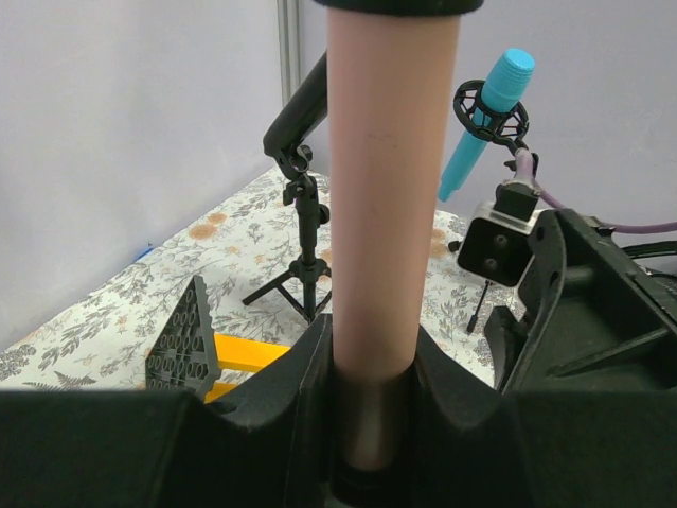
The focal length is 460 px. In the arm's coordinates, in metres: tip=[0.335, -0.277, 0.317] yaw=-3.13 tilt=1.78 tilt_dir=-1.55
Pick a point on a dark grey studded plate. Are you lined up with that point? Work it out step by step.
Dark grey studded plate: pixel (182, 339)
Spot straight below the gripper: below the picture
Error right in the picture ≈ -0.167 m
Error up in the picture ≈ 0.186 m
Picture right, in the arm's axes = (cos(yaw), sin(yaw)) = (cos(-3.13), sin(-3.13)) = (-1.000, -0.012)
Picture up, in the arm's axes = (-sin(yaw), cos(yaw)) = (0.012, -1.000)
Move = error right × picture right + error up × picture up = -0.167 × (-1.000, -0.012) + 0.186 × (0.012, -1.000) = (0.169, -0.184) m
Goal = tip + move = (0.335, -0.277) + (0.169, -0.184) = (0.504, -0.461) m
Length of the move = √(0.169² + (-0.184)²) = 0.250 m
Lined up (within 0.02 m)? 0.250 ≥ 0.02, so no
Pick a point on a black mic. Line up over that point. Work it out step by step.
Black mic: pixel (296, 106)
Spot straight below the gripper: below the picture
Error right in the picture ≈ -0.065 m
Error up in the picture ≈ 0.292 m
Picture right, in the arm's axes = (cos(yaw), sin(yaw)) = (cos(-3.13), sin(-3.13)) = (-1.000, -0.012)
Picture up, in the arm's axes = (-sin(yaw), cos(yaw)) = (0.012, -1.000)
Move = error right × picture right + error up × picture up = -0.065 × (-1.000, -0.012) + 0.292 × (0.012, -1.000) = (0.069, -0.291) m
Goal = tip + move = (0.335, -0.277) + (0.069, -0.291) = (0.404, -0.568) m
Length of the move = √(0.069² + (-0.291)²) = 0.299 m
Already lined up (within 0.02 m)? 0.299 ≥ 0.02, so no
